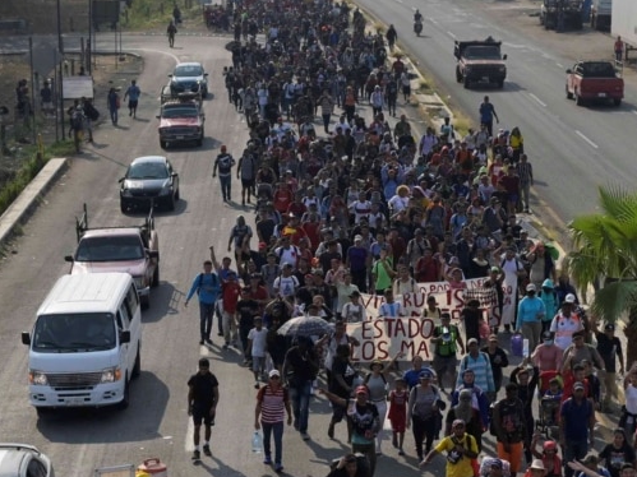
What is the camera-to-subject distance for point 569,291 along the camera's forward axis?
26.6 meters

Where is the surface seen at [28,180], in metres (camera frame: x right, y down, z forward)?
(-8.46, -1.69, 48.90)

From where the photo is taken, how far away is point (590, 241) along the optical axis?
83.8ft

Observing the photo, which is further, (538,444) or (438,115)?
(438,115)

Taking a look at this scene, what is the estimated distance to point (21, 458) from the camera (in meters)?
19.3

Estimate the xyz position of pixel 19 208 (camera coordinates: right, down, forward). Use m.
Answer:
(-7.68, -0.77, 43.05)

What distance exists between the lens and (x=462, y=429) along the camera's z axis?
1931 centimetres

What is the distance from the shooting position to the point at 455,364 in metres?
25.0

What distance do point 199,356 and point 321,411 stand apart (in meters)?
4.23

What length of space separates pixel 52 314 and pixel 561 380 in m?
8.20

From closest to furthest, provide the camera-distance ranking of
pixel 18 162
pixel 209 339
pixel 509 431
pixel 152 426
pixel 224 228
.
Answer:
pixel 509 431 → pixel 152 426 → pixel 209 339 → pixel 224 228 → pixel 18 162

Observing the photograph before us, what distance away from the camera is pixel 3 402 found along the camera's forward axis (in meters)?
26.5

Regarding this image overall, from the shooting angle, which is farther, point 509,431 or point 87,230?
point 87,230

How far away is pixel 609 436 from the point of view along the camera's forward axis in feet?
77.8

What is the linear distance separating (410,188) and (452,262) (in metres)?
6.24

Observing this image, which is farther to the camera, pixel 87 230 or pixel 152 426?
pixel 87 230

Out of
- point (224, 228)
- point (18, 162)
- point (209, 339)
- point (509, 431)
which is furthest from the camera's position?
point (18, 162)

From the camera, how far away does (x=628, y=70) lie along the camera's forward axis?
74.6m

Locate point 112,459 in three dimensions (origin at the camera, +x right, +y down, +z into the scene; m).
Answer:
(-2.87, 3.10, 23.26)

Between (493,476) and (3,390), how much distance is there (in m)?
12.0

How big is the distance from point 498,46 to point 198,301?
39.5m

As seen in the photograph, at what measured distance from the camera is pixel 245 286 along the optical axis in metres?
28.6

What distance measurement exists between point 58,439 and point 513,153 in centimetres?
1953
